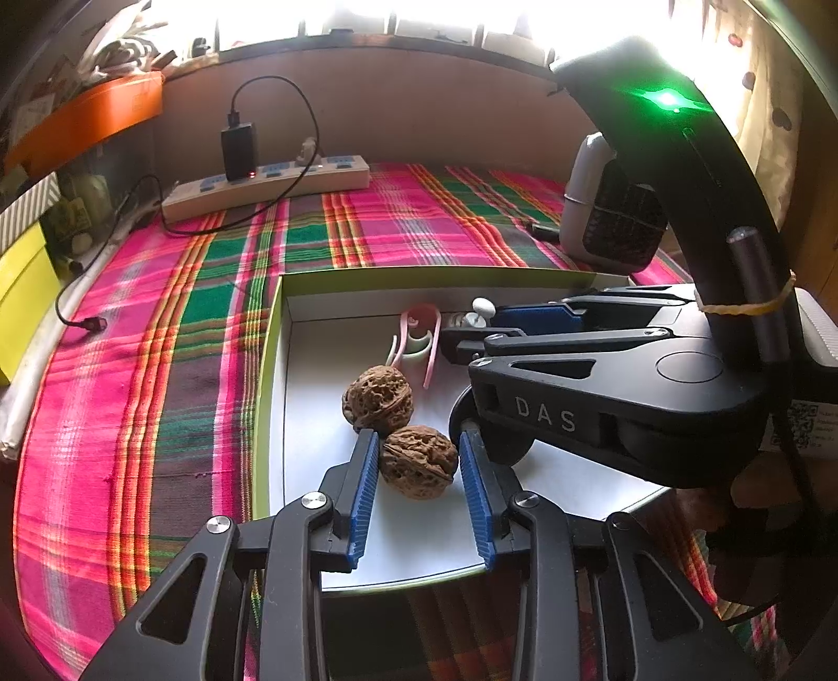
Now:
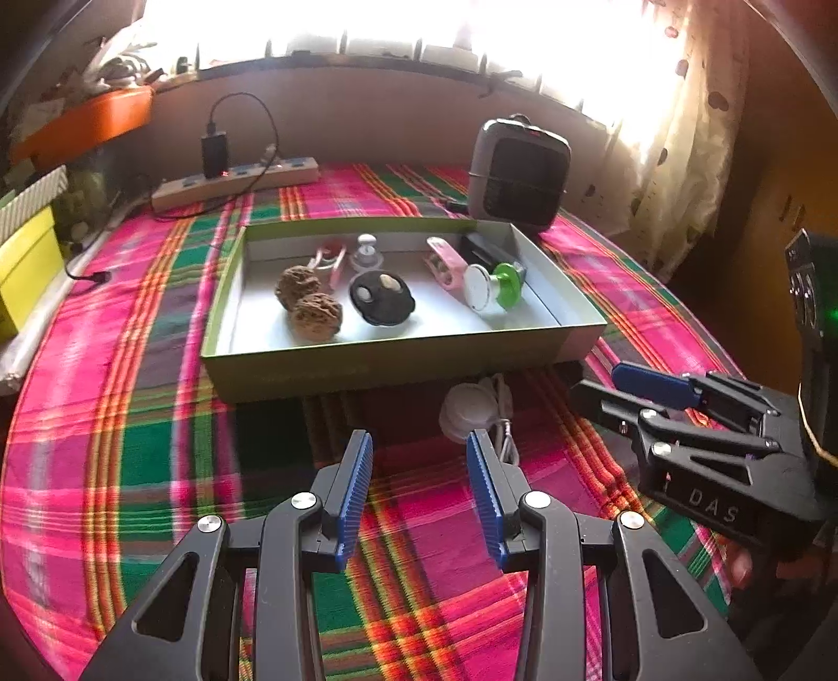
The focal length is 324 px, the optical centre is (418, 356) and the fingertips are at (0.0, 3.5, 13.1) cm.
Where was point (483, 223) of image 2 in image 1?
[600, 276]
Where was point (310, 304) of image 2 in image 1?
[411, 454]
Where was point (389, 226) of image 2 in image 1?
[484, 279]
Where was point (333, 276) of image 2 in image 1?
[427, 376]
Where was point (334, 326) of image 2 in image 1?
[448, 488]
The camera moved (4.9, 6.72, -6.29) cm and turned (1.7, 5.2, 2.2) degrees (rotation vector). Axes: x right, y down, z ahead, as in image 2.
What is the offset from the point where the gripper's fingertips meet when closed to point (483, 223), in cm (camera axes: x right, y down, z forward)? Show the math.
In image 1: (600, 276)
Lens distortion: too large to triangulate
Estimated depth: about 27.3 cm
Right of the camera: about 5.9 cm
Down from the camera: about -12.1 cm
Offset = (right, down, depth) - fingertips = (5.9, -12.1, 27.3) - (0.0, 3.5, 13.1) = (5.9, -15.6, 14.2) cm
If I closed now, would that point be between the fingertips? no
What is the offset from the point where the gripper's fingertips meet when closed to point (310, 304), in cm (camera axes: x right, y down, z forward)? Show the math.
In image 1: (411, 454)
Lens distortion: small
Without the rotation = (411, 454) rotated by (-1.7, -5.2, -2.2) degrees = (385, 466)
Shift in y = 466 - 304 = 162 px
Pixels from centre = 466 - 356 = 110 px
Depth = (focal length * move down - pixels from centre * move ahead) / shift = (324 * 6.72 - 110 * (-6.29)) / 162 = (2177.28 - (-691.9)) / 162 = 2869.18 / 162 = 17.7 cm
Right of the camera: about -6.2 cm
Down from the camera: about -3.0 cm
Offset = (right, down, depth) - fingertips = (-6.2, -3.0, 17.7) - (0.0, 3.5, 13.1) = (-6.2, -6.5, 4.6) cm
If I closed now, would that point be between the fingertips? no
